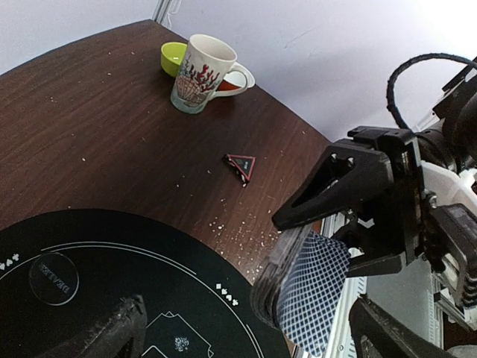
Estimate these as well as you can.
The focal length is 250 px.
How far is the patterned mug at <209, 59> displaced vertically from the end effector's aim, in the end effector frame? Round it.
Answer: Up 12 centimetres
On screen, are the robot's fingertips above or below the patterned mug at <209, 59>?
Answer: Below
